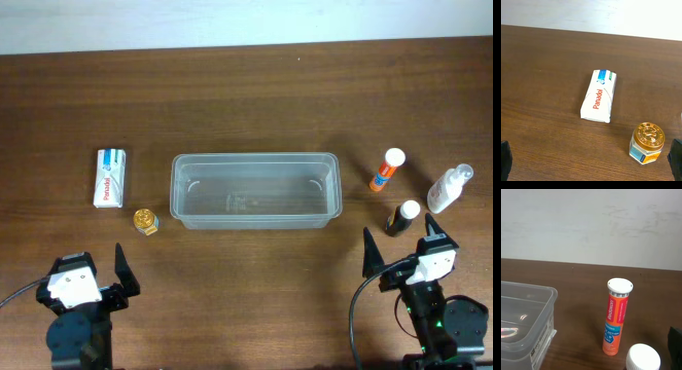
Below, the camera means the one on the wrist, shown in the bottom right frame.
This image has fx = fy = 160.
Q: Say which is more distant from the camera: the orange tube at pixel <616, 316> or the white cap at pixel <644, 359>.
A: the orange tube
Q: i need the depth for the spot at <518, 270>
A: 54.9 centimeters
Q: Need the camera-distance difference: the spot at <535, 273> minus the spot at <624, 335>.
A: 21.2 centimeters
Q: For the spot at <514, 353> and the spot at <621, 227>, whose distance to the camera is larger?
A: the spot at <621, 227>
Q: closest to cam between the spot at <521, 360> and the spot at <632, 242>?
A: the spot at <521, 360>
